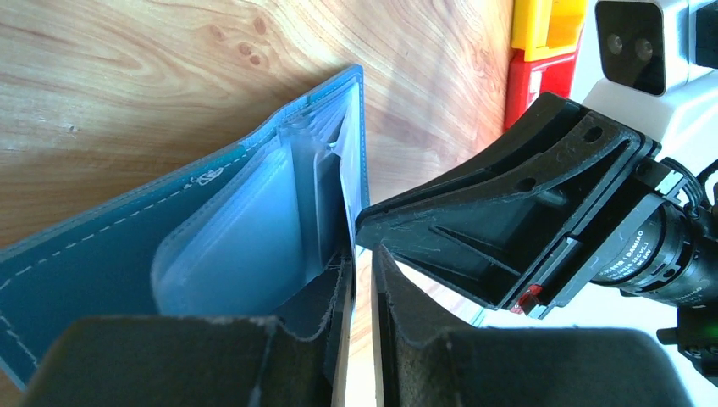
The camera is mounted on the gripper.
The point at [685, 134] has a depth from the camera of 15.3 centimeters.
Ranking the point at [533, 177] and the point at [448, 62] by depth, the farther comes out as the point at [448, 62].
The estimated depth of the point at [676, 287] from the camera is 18.7 centimeters.
The point at [160, 71] appears at a camera distance of 9.7 centimeters.
Depth comparison of the point at [682, 29] and the point at [91, 384]: the farther is the point at [682, 29].
